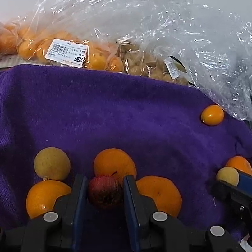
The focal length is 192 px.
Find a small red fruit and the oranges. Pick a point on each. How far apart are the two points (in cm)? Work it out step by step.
Small red fruit: pixel (105, 191), depth: about 11.2 cm
Oranges: pixel (114, 164), depth: about 14.1 cm
Difference across the image: about 1.4 cm
Depth difference = 14.1 - 11.2 = 2.9 cm
Distance = sqrt(difference across the image^2 + depth difference^2) = sqrt(1.4^2 + 2.9^2) = 3.2 cm
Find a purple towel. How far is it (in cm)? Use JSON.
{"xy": [107, 109], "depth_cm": 22.4}
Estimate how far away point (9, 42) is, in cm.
25.3
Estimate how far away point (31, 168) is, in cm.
14.7
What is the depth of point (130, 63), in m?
0.294
